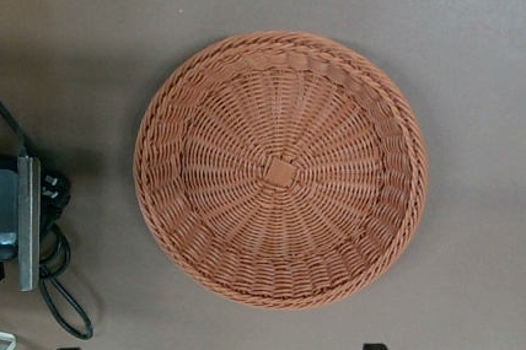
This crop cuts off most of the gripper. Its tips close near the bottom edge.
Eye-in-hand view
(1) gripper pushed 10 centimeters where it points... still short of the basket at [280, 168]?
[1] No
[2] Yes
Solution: [2] Yes
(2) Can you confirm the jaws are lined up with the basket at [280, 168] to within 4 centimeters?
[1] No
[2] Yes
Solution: [2] Yes
